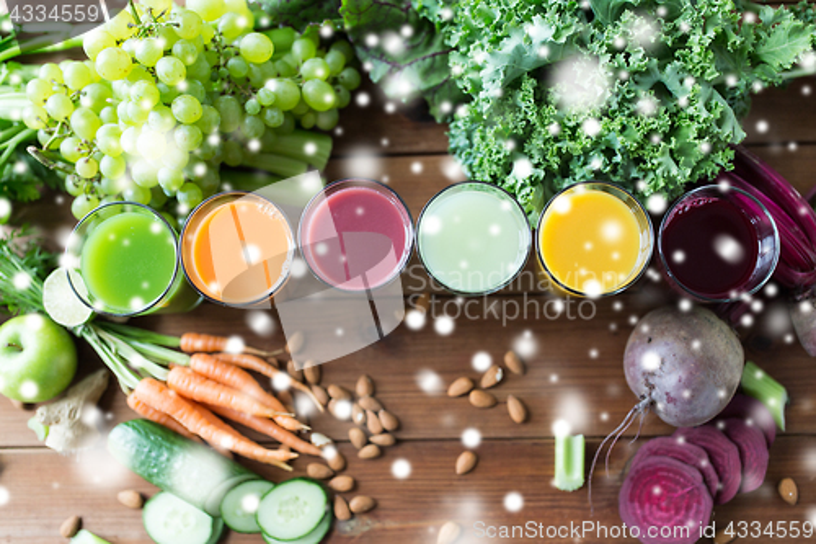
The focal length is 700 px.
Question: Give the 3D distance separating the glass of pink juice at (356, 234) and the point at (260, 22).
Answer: 17.9 centimeters

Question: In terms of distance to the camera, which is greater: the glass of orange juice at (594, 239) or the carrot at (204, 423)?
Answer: the carrot

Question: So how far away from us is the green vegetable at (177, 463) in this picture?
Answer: 50.6 centimeters

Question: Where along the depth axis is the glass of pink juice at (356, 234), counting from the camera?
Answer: 46.3 centimeters

